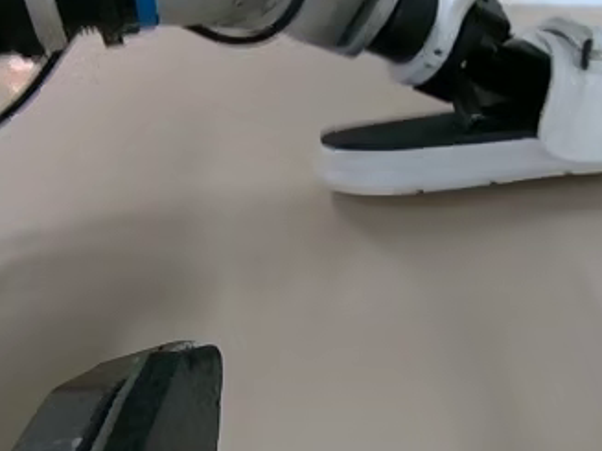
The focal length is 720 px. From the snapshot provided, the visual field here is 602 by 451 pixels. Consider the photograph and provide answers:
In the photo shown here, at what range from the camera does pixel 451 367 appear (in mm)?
283

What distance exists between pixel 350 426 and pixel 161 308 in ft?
0.341

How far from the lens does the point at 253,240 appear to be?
35.9cm

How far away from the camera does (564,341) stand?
0.974 ft

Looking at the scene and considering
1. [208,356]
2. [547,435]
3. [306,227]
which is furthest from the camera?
[306,227]

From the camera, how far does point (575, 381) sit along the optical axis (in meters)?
0.275

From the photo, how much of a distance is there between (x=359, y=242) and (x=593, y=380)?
13.2 cm

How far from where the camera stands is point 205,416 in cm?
9.2

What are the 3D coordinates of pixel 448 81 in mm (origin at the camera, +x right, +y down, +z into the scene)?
(82, -79, 403)

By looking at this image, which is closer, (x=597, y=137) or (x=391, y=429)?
(x=391, y=429)

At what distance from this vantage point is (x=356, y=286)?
32.9 cm

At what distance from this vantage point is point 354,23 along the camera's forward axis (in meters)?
0.365

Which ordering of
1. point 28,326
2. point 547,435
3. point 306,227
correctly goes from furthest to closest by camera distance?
1. point 306,227
2. point 28,326
3. point 547,435

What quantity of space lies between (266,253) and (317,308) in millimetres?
48

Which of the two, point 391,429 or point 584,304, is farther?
point 584,304

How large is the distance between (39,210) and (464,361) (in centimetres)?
22.7

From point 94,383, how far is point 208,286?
25.3 cm

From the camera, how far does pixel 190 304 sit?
1.045 ft

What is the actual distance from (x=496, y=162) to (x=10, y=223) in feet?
0.819

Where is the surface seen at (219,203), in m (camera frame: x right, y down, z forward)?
(-0.041, -0.011, 0.387)

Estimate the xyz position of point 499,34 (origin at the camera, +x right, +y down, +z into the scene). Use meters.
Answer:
(0.108, -0.104, 0.392)

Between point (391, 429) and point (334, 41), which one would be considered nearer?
point (391, 429)

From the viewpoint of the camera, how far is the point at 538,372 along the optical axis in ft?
0.918
